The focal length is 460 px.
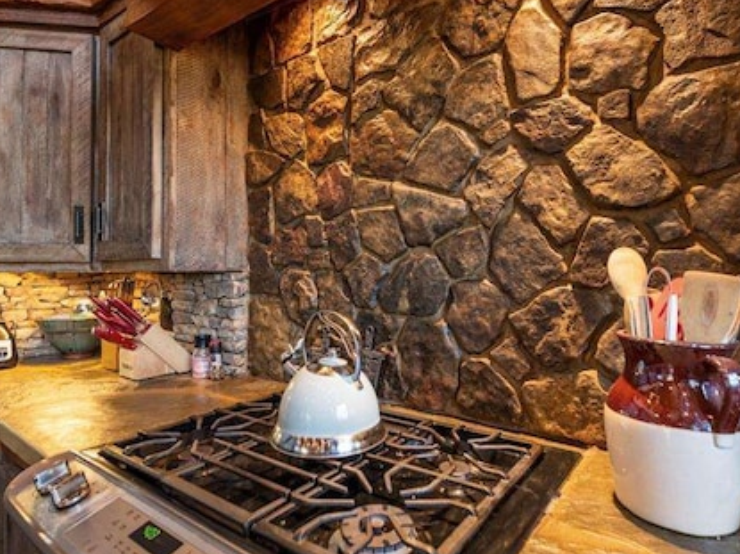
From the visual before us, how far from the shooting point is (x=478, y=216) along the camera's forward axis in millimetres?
1170

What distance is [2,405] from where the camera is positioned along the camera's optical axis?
143 centimetres

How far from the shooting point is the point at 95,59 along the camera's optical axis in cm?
176

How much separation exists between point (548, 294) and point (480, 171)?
351 mm

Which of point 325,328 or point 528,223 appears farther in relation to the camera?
point 325,328

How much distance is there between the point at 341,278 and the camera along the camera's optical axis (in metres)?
1.48

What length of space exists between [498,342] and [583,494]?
0.40 meters

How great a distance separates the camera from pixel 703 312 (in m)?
0.75

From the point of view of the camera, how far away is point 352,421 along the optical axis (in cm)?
94

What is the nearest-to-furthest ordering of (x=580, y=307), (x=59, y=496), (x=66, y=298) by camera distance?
(x=59, y=496) → (x=580, y=307) → (x=66, y=298)

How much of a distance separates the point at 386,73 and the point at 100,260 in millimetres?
1284

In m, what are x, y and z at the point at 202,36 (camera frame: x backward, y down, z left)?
(-1.50, -0.79, 0.55)

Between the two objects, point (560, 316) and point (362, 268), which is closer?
point (560, 316)

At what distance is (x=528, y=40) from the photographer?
3.52ft

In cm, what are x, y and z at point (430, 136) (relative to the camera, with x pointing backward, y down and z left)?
(-125, -39, -17)

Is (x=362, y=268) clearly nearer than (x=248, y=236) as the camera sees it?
Yes

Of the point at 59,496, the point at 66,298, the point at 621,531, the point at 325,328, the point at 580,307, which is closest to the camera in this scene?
the point at 621,531

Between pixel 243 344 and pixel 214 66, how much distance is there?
1027 millimetres

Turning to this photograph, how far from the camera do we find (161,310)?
6.76 feet

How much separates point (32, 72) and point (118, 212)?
63 cm

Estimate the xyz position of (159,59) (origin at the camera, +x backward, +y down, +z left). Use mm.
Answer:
(-1556, -740, 712)

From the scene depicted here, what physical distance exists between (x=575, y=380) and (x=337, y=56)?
1168 mm

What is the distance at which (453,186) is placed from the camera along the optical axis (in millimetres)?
1213
